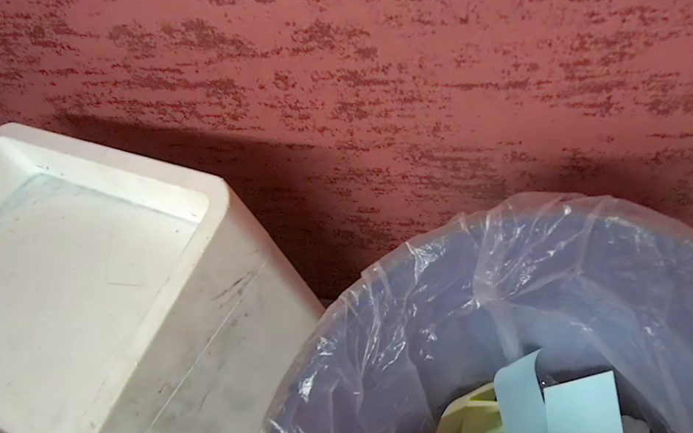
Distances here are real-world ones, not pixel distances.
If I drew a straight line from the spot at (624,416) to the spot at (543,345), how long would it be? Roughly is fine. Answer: The direct distance between the spot at (624,416) and the spot at (543,345) works out to 8 cm.
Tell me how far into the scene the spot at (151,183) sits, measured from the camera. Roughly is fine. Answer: The camera sees the spot at (151,183) at a depth of 38 cm.
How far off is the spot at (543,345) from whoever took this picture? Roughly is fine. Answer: Relative to the camera, the spot at (543,345) sits at a depth of 30 cm.
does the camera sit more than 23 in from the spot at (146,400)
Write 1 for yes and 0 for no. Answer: 0
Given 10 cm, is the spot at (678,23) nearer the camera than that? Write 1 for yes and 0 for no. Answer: 0
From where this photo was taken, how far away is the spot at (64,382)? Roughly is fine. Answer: Along the camera's viewing axis, the spot at (64,382) is 34 cm out.
